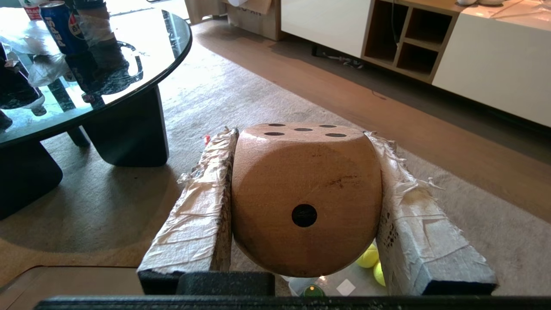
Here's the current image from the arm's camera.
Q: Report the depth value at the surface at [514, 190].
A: 97.6 centimeters
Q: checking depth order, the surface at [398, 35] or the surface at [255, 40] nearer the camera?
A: the surface at [398, 35]
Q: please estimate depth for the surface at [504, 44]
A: 101.5 centimeters
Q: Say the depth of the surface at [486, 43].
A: 105.4 centimeters
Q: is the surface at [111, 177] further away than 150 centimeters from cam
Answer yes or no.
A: no
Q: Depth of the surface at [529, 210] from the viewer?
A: 91.3 centimeters
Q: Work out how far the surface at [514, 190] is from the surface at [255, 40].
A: 171.3 centimeters
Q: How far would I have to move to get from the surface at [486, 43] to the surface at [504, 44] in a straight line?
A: 5.7 centimeters
